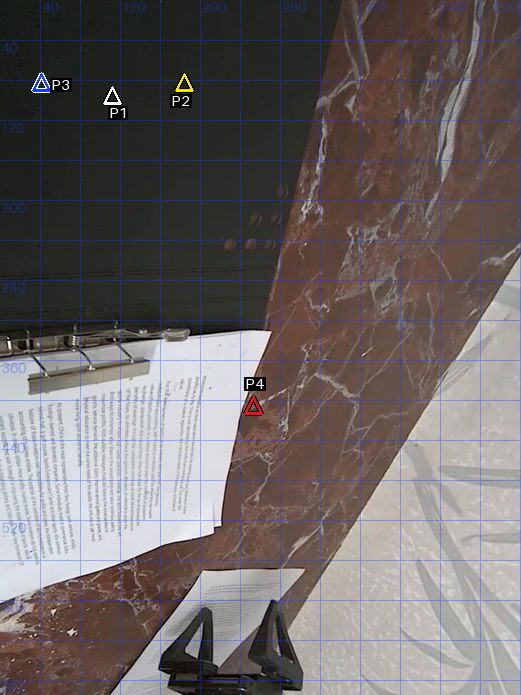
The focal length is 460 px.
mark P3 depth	21.9 cm.
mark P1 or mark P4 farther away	Mark P4.
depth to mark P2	25.6 cm.
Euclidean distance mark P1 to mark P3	3.0 cm.
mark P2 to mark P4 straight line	22.4 cm.
